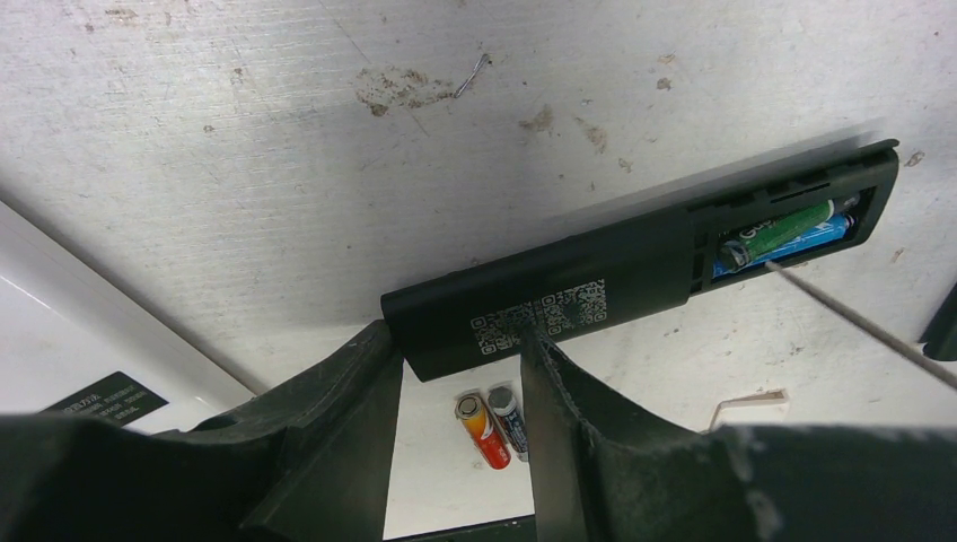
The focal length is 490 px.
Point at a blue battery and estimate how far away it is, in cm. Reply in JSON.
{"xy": [828, 230], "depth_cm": 14.6}
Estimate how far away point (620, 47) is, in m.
0.115
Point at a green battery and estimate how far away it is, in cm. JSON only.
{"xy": [772, 232], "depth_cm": 14.0}
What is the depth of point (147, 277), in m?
0.133
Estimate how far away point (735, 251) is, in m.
0.140
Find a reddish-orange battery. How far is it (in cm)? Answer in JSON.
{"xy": [470, 409], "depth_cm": 18.4}
